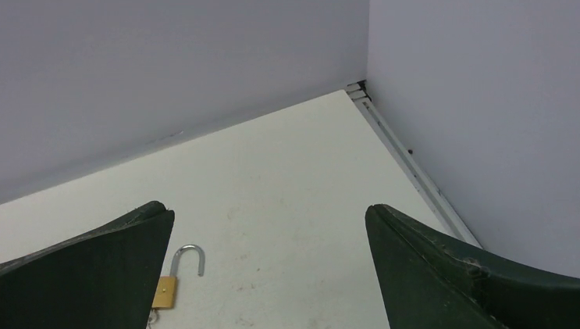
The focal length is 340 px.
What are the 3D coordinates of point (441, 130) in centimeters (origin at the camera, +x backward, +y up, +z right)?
(-59.2, 5.7, 25.8)

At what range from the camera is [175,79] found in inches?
26.96

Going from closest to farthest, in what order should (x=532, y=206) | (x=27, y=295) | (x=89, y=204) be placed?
(x=27, y=295) < (x=532, y=206) < (x=89, y=204)

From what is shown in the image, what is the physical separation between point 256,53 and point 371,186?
1.164ft

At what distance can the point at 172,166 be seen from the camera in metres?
0.736

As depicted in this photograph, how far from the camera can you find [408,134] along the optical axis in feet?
2.343

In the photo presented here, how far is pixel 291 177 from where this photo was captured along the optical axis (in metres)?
0.672

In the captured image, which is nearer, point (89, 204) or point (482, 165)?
point (482, 165)

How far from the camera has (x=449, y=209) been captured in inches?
23.45

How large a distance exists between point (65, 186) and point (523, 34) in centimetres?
87.0

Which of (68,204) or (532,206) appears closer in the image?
(532,206)

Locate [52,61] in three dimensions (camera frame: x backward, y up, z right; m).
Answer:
(-0.585, 0.186, -0.428)

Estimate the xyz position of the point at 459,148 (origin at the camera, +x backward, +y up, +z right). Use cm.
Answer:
(-55.9, 2.5, 27.3)

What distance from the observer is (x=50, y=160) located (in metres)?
0.737

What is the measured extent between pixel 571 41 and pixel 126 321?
1.398 feet

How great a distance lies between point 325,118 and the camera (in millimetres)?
763

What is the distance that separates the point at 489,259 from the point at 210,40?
655 millimetres

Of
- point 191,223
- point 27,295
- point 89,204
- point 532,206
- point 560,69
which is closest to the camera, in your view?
point 27,295

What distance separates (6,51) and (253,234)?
1.728ft

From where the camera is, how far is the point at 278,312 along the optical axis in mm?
514

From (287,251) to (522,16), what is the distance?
1.462 feet

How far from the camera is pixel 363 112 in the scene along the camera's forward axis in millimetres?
774
